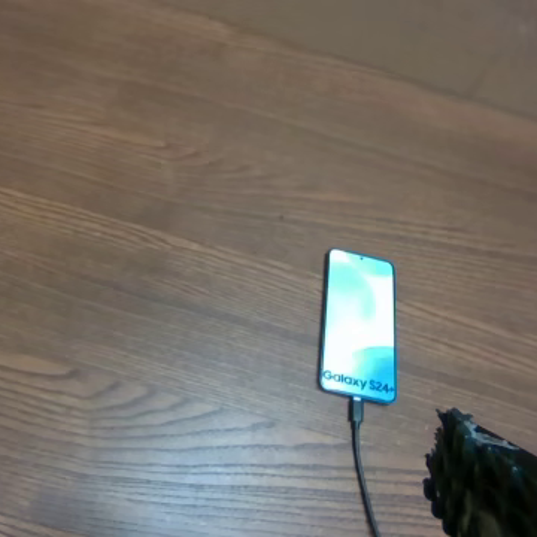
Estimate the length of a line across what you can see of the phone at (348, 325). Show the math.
True span ~ 7.5 cm
Edges: (322, 324), (393, 328)
Span in pixels = sqrt((393 - 322)**2 + (328 - 324)**2) = 71 px
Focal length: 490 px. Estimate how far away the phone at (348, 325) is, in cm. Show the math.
Distance = focal length * true span / span in pixels = 490 * 7.5 / 71 = 51.8 cm
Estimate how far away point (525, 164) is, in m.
0.665
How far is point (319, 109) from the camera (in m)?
0.643
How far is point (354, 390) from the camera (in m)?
0.452
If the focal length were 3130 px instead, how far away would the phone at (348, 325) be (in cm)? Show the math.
Distance = focal length * true span / span in pixels = 3130 * 7.5 / 71 = 330.6 cm
